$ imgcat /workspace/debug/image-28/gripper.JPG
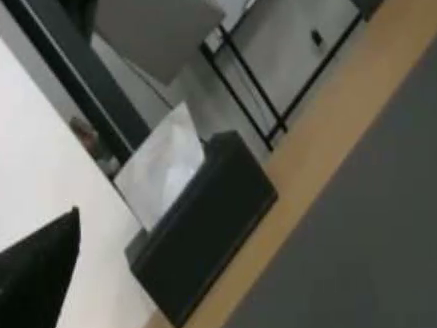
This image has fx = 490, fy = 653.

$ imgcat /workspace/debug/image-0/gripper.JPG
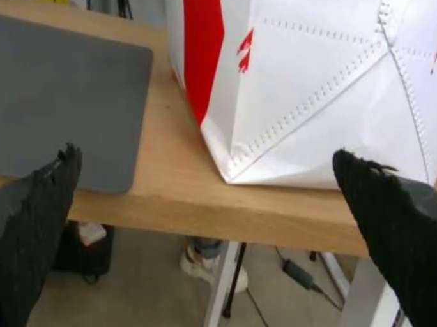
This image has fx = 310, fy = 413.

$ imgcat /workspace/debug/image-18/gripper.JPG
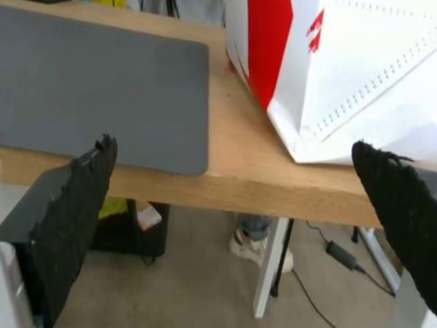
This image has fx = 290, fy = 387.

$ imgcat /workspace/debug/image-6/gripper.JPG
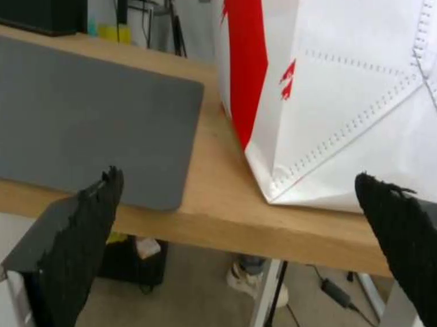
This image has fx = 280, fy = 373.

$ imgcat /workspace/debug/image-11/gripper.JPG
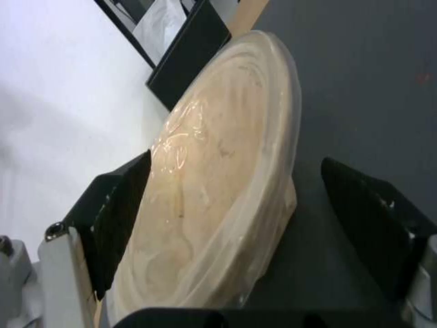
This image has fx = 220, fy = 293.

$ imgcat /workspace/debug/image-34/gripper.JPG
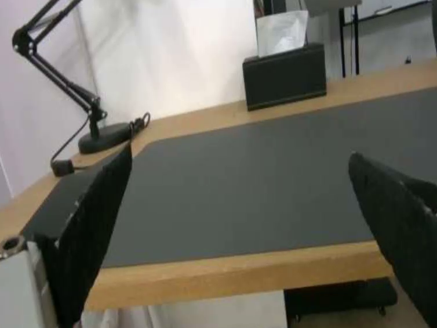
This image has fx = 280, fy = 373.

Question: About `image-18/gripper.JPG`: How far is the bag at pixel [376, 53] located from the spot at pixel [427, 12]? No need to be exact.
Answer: The distance from the bag at pixel [376, 53] to the spot at pixel [427, 12] is 4 cm.

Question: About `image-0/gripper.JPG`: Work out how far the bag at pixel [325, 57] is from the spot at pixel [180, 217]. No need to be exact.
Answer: The estimated distance from the spot at pixel [180, 217] to the bag at pixel [325, 57] is 13 cm.

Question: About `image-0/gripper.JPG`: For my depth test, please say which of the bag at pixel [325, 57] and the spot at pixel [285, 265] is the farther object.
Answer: Between the spot at pixel [285, 265] and the bag at pixel [325, 57], the one that lies farther from the camera is the spot at pixel [285, 265].

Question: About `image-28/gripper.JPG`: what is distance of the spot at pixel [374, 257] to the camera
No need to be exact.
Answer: The spot at pixel [374, 257] appears at a camera distance of 40 cm.

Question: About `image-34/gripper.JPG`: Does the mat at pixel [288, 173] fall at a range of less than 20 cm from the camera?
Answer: no

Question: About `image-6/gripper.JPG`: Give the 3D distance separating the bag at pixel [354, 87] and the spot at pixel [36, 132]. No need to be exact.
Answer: Straight-line distance, the bag at pixel [354, 87] to the spot at pixel [36, 132]: 26 cm.

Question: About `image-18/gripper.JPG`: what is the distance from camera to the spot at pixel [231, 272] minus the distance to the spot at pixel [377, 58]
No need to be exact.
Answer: The extra depth of the spot at pixel [231, 272] over the spot at pixel [377, 58] is 99 cm.

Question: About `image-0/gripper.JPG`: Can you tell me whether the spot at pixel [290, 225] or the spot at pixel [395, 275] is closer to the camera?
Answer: Between the spot at pixel [290, 225] and the spot at pixel [395, 275], the one more in the foreground is the spot at pixel [395, 275].

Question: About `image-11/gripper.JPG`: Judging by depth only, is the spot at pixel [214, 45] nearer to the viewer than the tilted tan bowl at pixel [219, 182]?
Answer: no

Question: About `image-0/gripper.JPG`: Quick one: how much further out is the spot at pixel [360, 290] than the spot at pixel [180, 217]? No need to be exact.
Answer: The spot at pixel [360, 290] is more remote from the camera than the spot at pixel [180, 217] by 21 cm.

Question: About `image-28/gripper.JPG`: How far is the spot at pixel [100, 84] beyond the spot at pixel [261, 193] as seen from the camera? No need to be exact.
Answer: The extra depth of the spot at pixel [100, 84] over the spot at pixel [261, 193] is 23 cm.

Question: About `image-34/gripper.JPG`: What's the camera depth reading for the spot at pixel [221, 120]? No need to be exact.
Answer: From the lens, the spot at pixel [221, 120] is about 70 cm away.

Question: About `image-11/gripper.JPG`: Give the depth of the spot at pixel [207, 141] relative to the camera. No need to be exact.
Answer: The camera sees the spot at pixel [207, 141] at a depth of 20 cm.

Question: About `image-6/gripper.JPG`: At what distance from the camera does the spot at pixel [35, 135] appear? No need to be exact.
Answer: The spot at pixel [35, 135] is at a depth of 24 cm.

